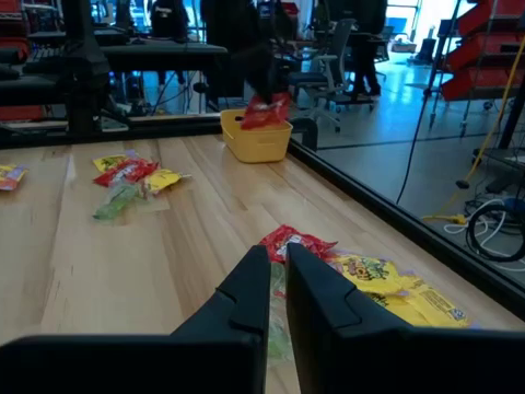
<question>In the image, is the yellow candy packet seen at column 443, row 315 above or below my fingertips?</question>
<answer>below</answer>
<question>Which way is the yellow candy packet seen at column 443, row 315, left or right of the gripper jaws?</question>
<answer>right</answer>
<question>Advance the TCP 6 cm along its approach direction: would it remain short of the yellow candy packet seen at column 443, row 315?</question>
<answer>yes</answer>
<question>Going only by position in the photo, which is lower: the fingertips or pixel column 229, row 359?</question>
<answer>pixel column 229, row 359</answer>
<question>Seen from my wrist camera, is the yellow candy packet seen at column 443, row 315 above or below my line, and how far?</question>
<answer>down 13.8 cm</answer>
